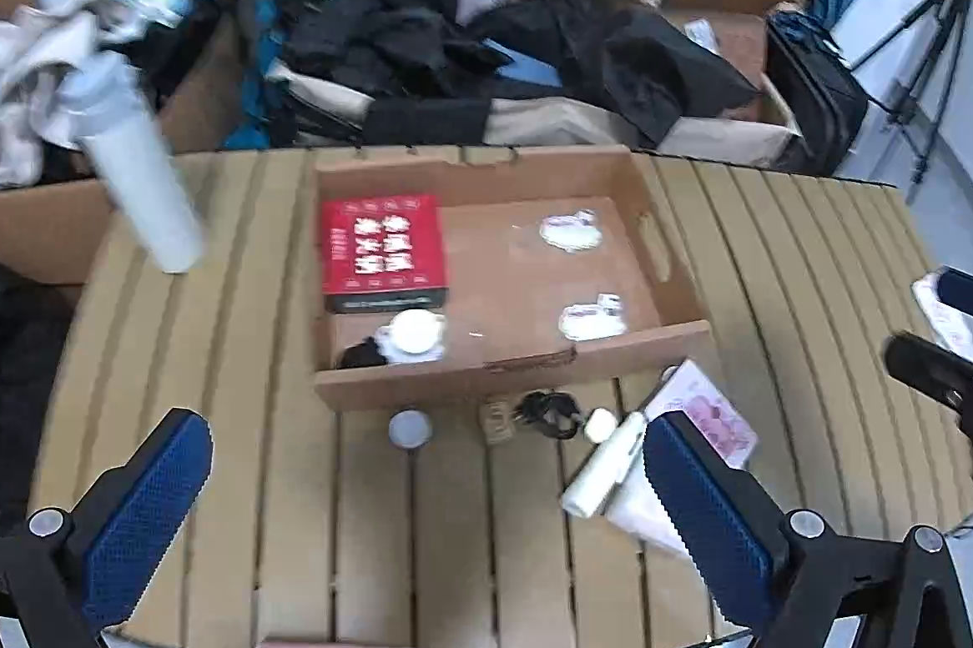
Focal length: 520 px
1. Moving sideways, through which edge could the white bottle @ (116, 128) leave the frame after the shorter trip: left or right?
Left
2. Would a gripper starting at the left edge of the image have less or more risk of hitting the white bottle @ (116, 128) than one at the right edge?
More
